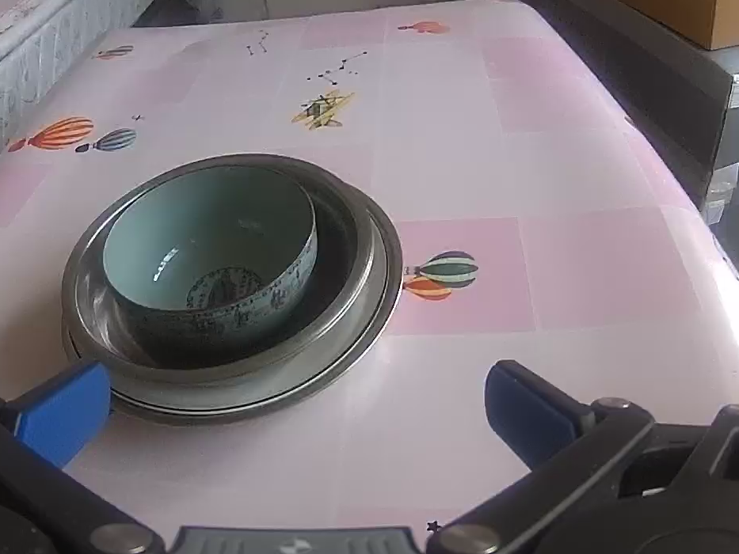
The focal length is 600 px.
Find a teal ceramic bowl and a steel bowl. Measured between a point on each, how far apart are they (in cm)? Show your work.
Teal ceramic bowl: at (211, 259), depth ≈ 35.3 cm
Steel bowl: at (351, 259), depth ≈ 30.2 cm
Offset across the image ≈ 7.8 cm
Depth offset = 35.3 − 30.2 = 5.1 cm
Distance = √(offset across the image² + depth offset²) = √(7.8² + 5.1²) = 9.3 cm
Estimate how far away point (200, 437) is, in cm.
29.3
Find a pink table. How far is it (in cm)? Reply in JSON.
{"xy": [563, 187], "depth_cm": 39.0}
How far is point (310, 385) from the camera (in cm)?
26.6
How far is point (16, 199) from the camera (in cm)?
50.8
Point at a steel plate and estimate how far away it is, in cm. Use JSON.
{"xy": [222, 402], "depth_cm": 26.0}
